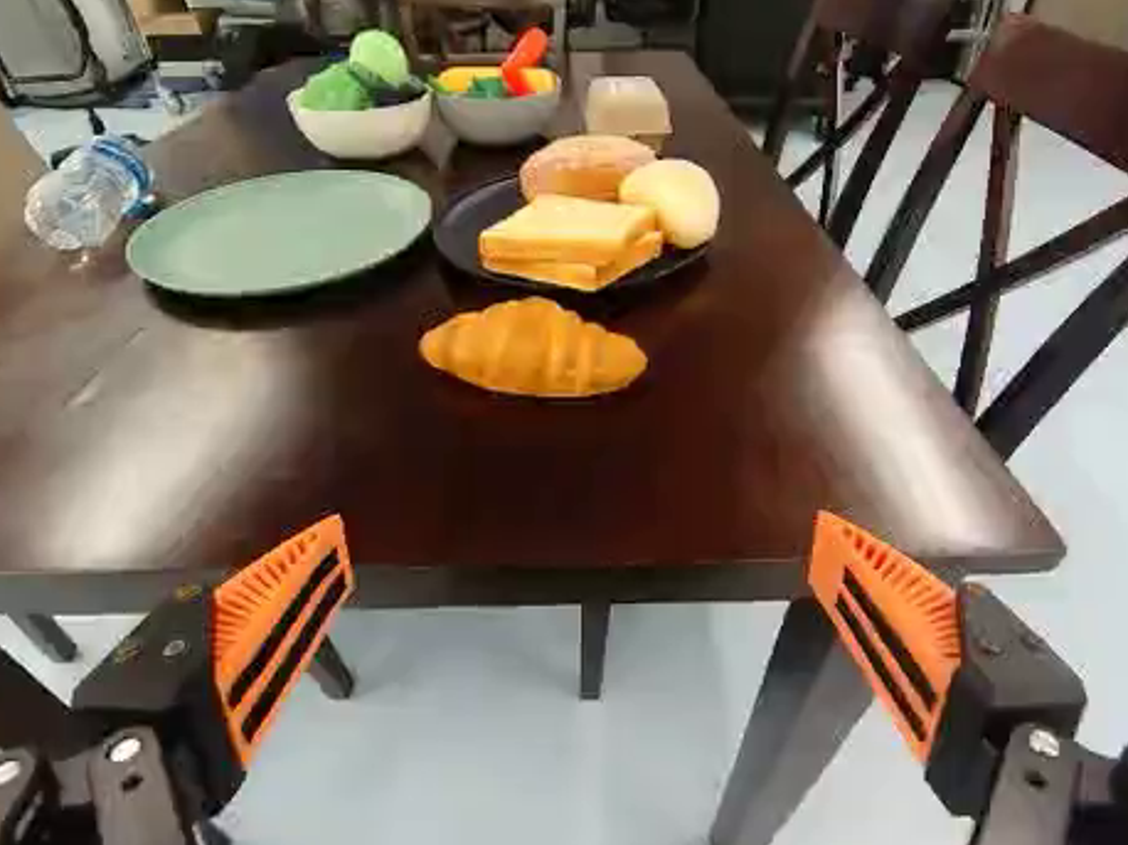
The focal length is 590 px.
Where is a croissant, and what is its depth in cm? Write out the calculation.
Position in the image: (520, 348)
Endpoints: (419, 347), (639, 347)
Size in the image = 639 - 419 = 220 px
True size ≈ 13.9 cm
Distance from the camera = focal length * true size / size in the image = 590 * 13.9 / 220 = 37.3 cm
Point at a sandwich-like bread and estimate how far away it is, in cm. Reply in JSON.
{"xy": [587, 168], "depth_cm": 55.1}
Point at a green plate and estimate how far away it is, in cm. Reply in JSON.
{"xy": [279, 232], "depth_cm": 52.9}
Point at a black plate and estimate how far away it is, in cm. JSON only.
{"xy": [488, 205], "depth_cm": 58.0}
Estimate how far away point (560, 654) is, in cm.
93.4
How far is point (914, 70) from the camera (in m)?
0.81
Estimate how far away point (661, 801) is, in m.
0.78
